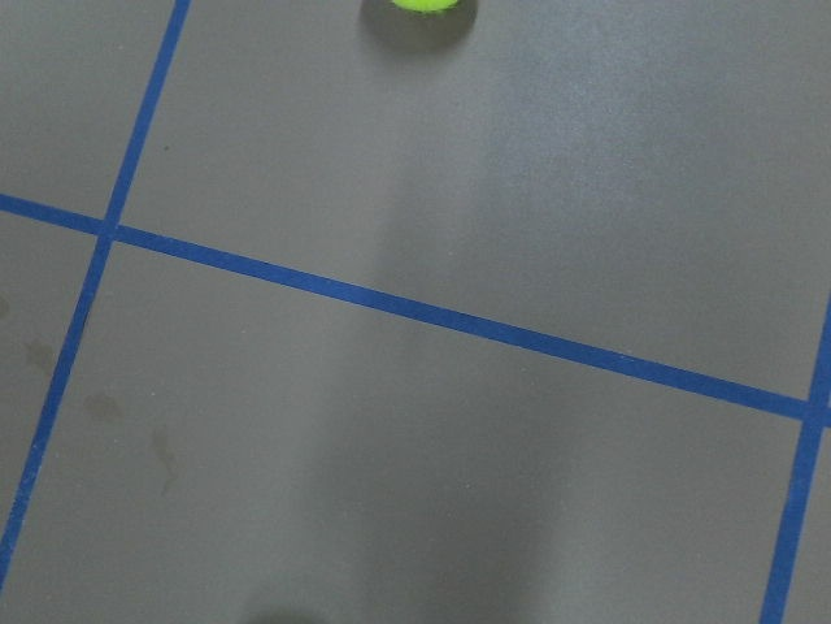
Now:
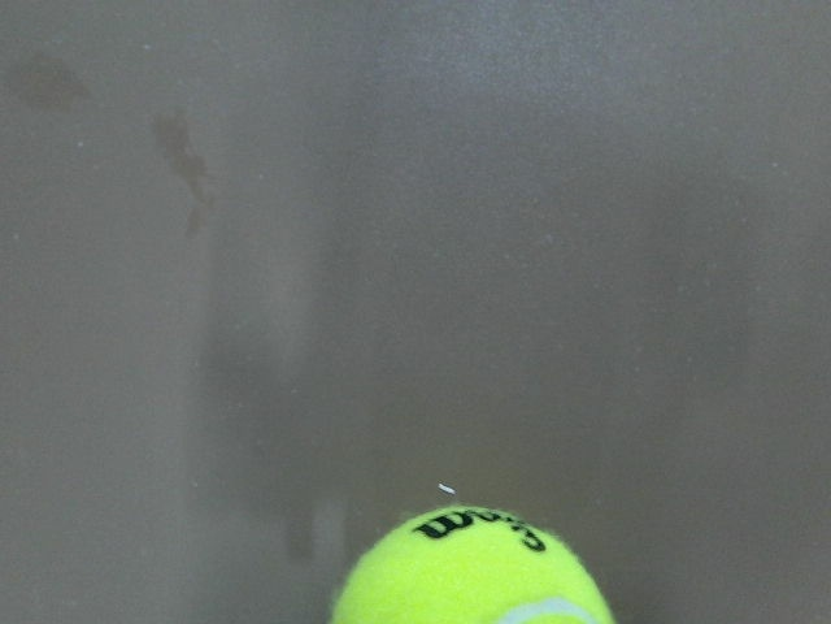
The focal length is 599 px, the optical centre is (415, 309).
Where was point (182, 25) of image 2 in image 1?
[191, 396]
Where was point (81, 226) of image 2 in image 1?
[129, 496]
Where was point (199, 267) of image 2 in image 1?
[185, 524]
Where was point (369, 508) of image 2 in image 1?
out of view
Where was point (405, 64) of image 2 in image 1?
[299, 425]
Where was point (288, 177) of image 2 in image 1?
[235, 480]
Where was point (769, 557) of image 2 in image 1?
out of view
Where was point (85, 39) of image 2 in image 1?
[143, 399]
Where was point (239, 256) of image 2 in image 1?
[206, 521]
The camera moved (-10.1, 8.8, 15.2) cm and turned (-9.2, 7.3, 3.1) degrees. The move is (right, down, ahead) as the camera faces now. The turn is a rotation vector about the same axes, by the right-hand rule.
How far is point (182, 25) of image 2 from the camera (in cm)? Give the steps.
Match in image 1: (191, 396)
Lens distortion: small
Without the rotation = (191, 396) rotated by (9.2, -7.3, -3.1) degrees = (105, 316)
Parallax in y = 316 - 25 = 291 px
Pixels from centre = 316 - 309 = 7 px
Depth = (focal length · move down - pixels from centre · move ahead) / parallax = (599 · 8.8 - 7 · 15.2) / 291 = (5271.2 - 106.4) / 291 = 5164.8 / 291 = 17.7 cm
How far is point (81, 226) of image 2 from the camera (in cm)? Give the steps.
Match in image 1: (129, 496)
Lens distortion: small
Without the rotation = (129, 496) rotated by (9.2, -7.3, -3.1) degrees = (51, 421)
Parallax in y = 421 - 226 = 195 px
Pixels from centre = 421 - 309 = 112 px
Depth = (focal length · move down - pixels from centre · move ahead) / parallax = (599 · 8.8 - 112 · 15.2) / 195 = (5271.2 - 1702.4) / 195 = 3568.8 / 195 = 18.3 cm
